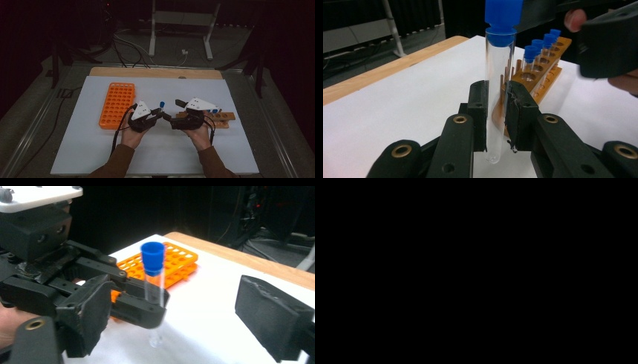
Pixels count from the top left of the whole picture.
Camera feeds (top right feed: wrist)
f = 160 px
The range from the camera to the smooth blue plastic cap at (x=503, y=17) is 0.058 m.
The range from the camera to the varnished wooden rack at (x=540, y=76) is 0.230 m.
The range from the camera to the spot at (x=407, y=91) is 0.330 m.
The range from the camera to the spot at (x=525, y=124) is 0.076 m.
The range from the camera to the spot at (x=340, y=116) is 0.273 m.
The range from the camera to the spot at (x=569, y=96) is 0.329 m.
